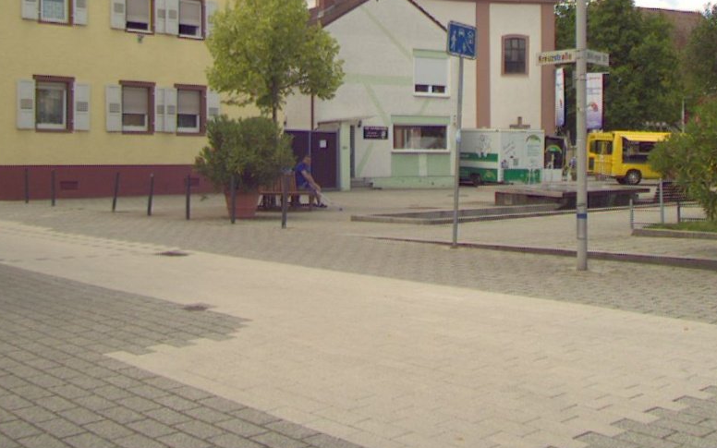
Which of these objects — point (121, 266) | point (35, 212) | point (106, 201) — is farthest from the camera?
point (106, 201)

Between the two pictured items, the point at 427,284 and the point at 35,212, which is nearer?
the point at 427,284

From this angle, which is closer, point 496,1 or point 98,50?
point 98,50

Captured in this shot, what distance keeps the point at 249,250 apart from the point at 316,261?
1.66m

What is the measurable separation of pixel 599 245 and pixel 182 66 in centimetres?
1957

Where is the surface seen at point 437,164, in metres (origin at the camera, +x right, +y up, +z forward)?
(3.29, 2.43, 39.08)

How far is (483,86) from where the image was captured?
191 feet

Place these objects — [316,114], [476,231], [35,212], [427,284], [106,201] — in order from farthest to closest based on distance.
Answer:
[316,114] > [106,201] > [35,212] > [476,231] > [427,284]

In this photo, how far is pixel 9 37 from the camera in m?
25.1

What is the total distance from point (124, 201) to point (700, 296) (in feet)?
59.4

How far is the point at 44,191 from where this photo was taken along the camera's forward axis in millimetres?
26059

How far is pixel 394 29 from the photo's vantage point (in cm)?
3760

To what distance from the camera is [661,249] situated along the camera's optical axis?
11.8 m

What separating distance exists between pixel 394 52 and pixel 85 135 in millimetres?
15035

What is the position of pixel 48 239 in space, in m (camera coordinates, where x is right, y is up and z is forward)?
(-4.97, -0.24, 14.50)

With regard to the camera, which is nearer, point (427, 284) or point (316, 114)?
point (427, 284)

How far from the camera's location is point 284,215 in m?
19.7

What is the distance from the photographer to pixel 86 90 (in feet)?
88.0

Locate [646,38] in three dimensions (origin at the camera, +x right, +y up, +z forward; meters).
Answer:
(18.18, 11.41, 58.54)

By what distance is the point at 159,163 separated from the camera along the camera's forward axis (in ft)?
94.5

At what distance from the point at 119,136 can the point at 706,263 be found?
20369 millimetres

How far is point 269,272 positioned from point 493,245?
3.95 m

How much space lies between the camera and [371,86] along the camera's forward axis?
37.2 m
